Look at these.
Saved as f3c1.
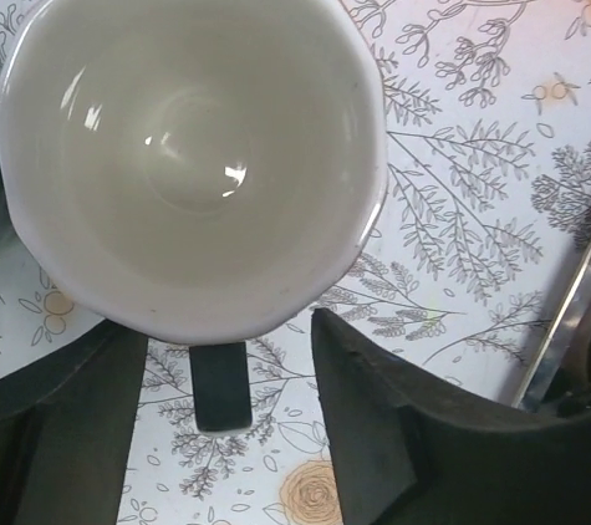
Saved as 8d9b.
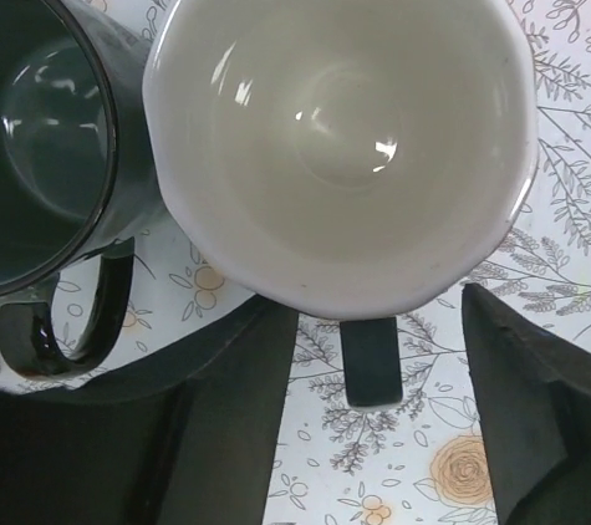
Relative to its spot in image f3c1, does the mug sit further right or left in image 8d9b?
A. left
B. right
B
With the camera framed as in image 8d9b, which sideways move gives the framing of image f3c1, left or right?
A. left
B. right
B
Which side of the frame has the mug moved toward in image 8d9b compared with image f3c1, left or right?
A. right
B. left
A
